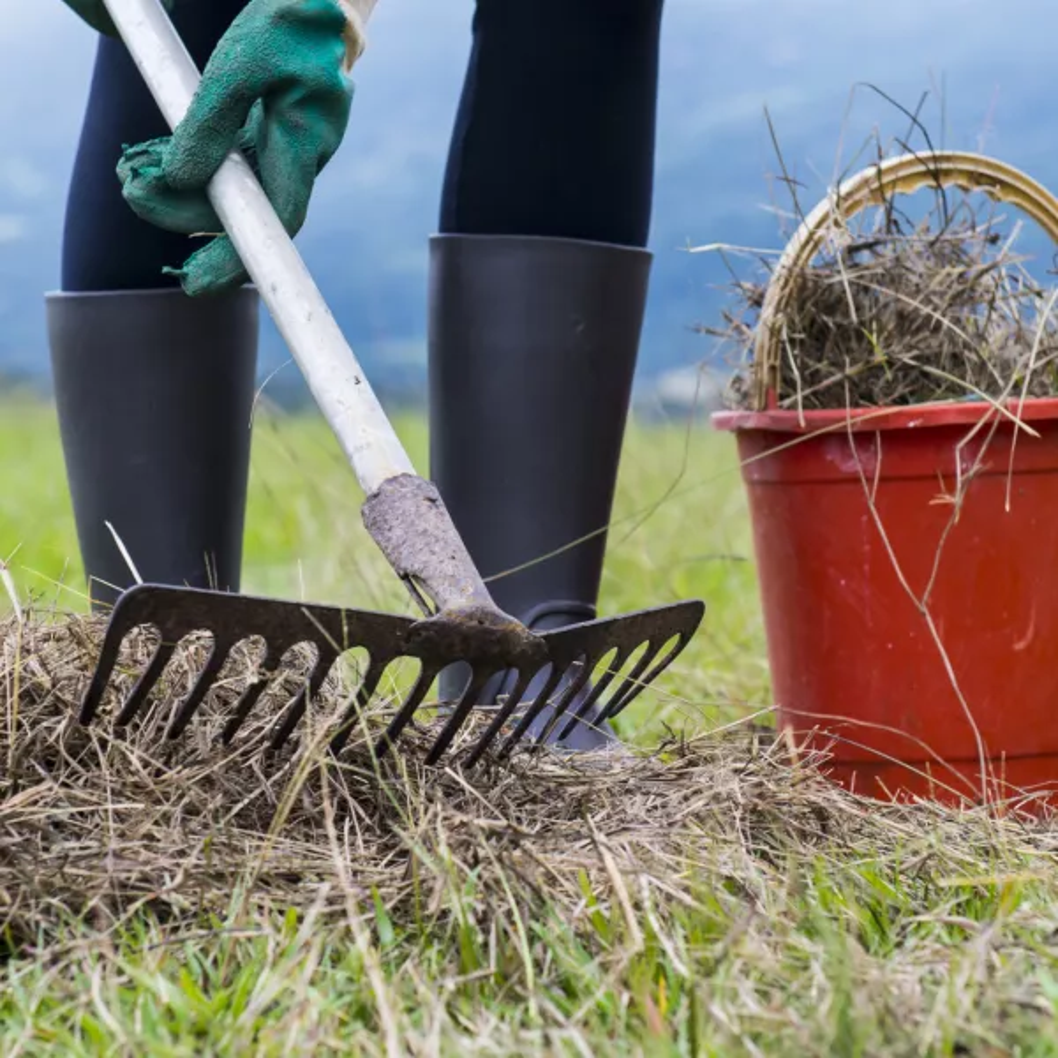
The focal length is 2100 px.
Measured in 3D, the distance from the rake tine near (x=302, y=699) to the black rubber boot near (x=535, y=418) is 15.7 inches.
Of the metal rake head near (x=387, y=648) and the black rubber boot near (x=535, y=418), the one nearer the lens is the metal rake head.
The black rubber boot near (x=535, y=418) is roughly 5.6 inches across.
